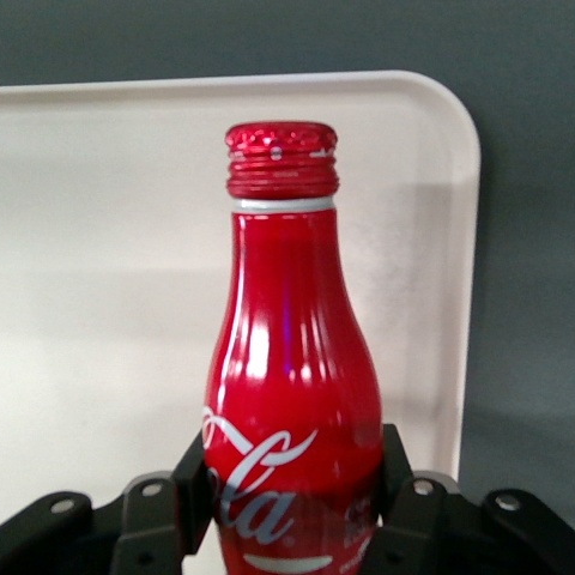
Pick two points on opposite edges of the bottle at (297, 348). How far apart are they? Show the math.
Real size ≈ 3.7 cm
Edge pixels: (216, 348), (367, 348)
Apparent size = 367 - 216 = 151 px
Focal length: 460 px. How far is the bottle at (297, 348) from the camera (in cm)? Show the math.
Depth = focal length · real size / apparent size = 460 · 3.7 / 151 = 11.3 cm
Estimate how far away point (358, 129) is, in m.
0.204
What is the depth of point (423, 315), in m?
0.204
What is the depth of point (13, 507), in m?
0.254
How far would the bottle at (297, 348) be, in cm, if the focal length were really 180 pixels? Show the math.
Depth = focal length · real size / apparent size = 180 · 3.7 / 151 = 4.4 cm
